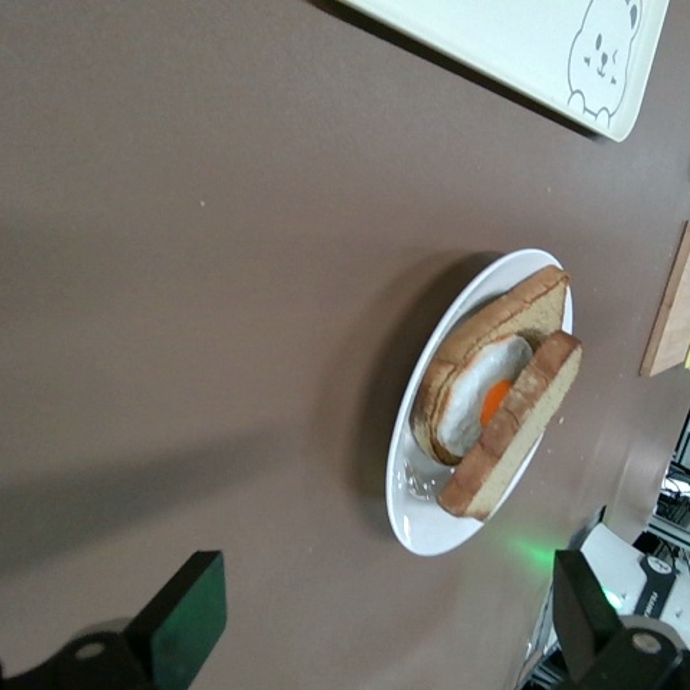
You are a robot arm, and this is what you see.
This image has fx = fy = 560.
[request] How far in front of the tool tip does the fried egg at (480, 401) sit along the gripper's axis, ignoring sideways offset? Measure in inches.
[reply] About 7.3 in.
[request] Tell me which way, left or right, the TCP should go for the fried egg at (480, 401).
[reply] Right.
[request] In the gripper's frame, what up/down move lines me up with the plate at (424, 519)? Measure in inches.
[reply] 2.6 in down.
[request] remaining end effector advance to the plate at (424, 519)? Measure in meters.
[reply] About 0.198 m.
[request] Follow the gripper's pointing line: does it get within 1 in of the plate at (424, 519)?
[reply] No.
